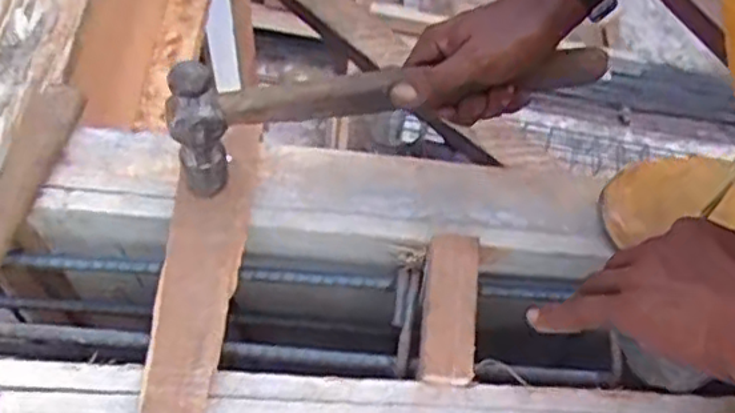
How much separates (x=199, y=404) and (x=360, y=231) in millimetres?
166

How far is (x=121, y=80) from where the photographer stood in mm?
969

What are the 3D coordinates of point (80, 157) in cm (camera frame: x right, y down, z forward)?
(-20.9, -3.5, 55.6)

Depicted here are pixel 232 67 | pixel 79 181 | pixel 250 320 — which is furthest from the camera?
pixel 232 67

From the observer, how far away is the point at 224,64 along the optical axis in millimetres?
2006

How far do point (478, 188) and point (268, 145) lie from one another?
0.161 m

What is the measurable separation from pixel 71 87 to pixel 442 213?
0.299m

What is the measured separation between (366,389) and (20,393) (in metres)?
0.218

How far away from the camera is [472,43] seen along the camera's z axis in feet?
1.678

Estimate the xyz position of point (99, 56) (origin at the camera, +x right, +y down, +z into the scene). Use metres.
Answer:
(-0.299, -0.167, 0.851)

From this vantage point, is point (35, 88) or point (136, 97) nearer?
point (35, 88)

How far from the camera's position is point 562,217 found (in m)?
0.570

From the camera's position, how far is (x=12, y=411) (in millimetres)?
473

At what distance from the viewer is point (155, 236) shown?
0.570 m

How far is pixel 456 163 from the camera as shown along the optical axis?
1.918 feet

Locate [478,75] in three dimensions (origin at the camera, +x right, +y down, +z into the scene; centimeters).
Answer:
(7.5, -8.8, 51.5)

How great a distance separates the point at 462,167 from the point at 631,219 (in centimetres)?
12.8

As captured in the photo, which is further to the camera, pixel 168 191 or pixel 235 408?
pixel 168 191

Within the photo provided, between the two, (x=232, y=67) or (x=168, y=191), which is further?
(x=232, y=67)

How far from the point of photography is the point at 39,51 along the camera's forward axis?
0.600 meters

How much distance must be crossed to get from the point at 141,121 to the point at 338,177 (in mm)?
533

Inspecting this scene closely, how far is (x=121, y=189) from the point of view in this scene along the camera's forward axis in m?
0.549

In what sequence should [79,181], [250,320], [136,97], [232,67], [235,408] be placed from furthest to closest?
[232,67] > [136,97] > [250,320] > [79,181] > [235,408]
